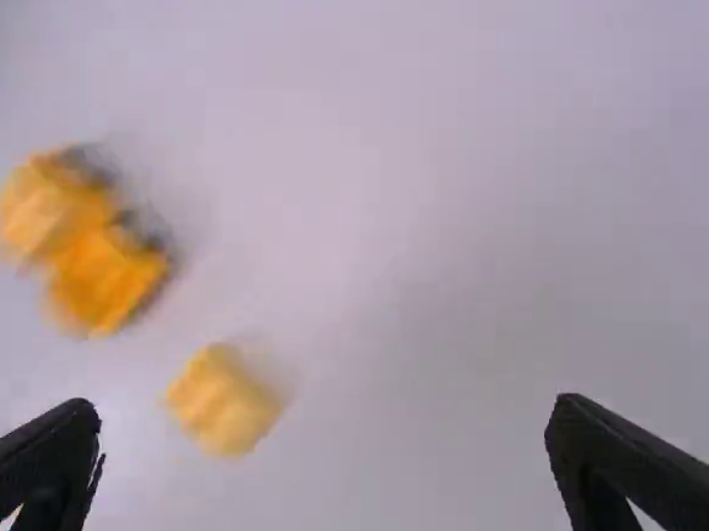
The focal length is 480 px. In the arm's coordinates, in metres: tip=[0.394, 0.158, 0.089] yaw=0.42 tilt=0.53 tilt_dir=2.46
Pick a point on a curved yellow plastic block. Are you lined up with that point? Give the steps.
Curved yellow plastic block: pixel (226, 407)
Spot straight below the gripper: (398, 330)
Gap right in the picture ≈ -0.078 m
Gap up in the picture ≈ -0.035 m
Picture right, in the arm's axes = (cos(yaw), sin(yaw)) = (cos(0.42), sin(0.42)) = (0.913, 0.408)
Picture up, in the arm's axes = (-sin(yaw), cos(yaw)) = (-0.408, 0.913)
Move = gap right · picture right + gap up · picture up = -0.078 · (0.913, 0.408) + (-0.035) · (-0.408, 0.913) = (-0.057, -0.064) m
New position = tip + move = (0.394, 0.158) + (-0.057, -0.064) = (0.337, 0.094) m
Distance to move = √((-0.057)² + (-0.064)²) = 0.086 m
Lined up (within 0.02 m)? 0.086 ≥ 0.02, so no
